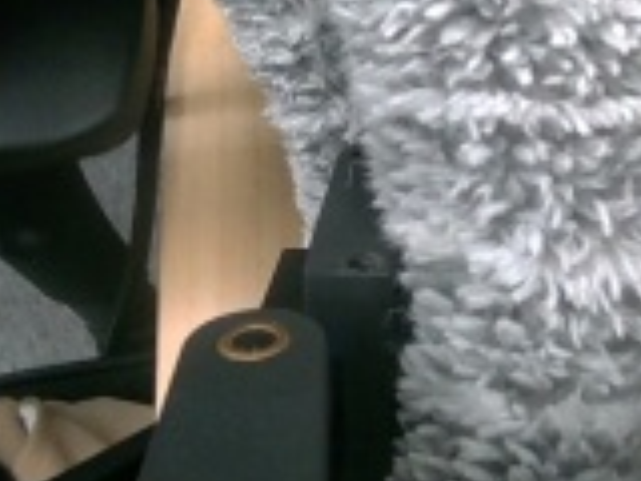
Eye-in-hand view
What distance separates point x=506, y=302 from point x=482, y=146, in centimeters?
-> 1.4 centimeters
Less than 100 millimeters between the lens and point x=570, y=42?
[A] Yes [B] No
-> A
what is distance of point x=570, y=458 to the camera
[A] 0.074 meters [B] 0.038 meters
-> A
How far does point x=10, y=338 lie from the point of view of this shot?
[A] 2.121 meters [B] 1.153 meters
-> B
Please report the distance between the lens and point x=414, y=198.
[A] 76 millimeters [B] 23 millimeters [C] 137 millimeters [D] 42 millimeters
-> A
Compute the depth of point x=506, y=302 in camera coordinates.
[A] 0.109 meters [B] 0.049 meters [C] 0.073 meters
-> C
